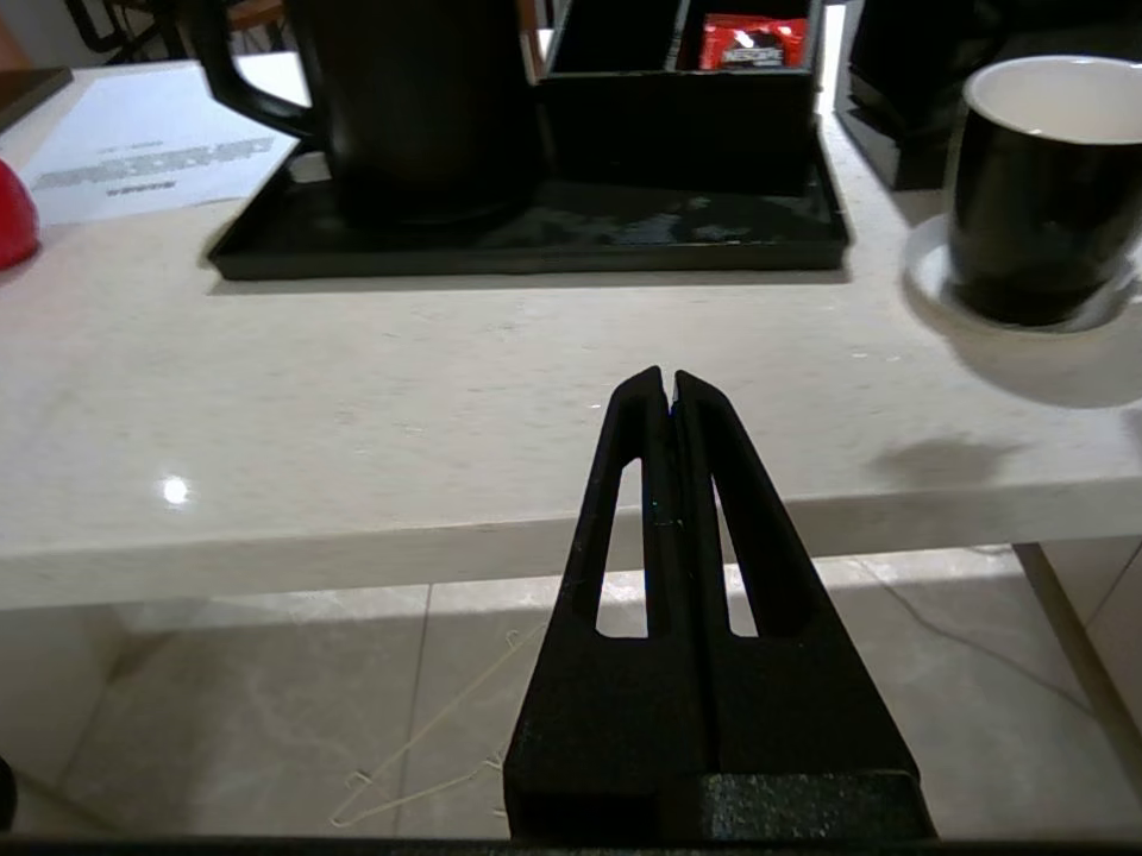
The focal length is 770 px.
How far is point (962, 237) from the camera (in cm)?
35.2
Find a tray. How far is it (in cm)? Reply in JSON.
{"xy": [593, 227], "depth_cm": 45.0}
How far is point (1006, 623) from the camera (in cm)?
115.3
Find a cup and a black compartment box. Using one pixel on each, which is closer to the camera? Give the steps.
Cup: pixel (1084, 144), depth ~ 28.9 cm
Black compartment box: pixel (662, 123), depth ~ 47.0 cm
Comparison: 28.9 < 47.0
Answer: cup
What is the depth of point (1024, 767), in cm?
101.9
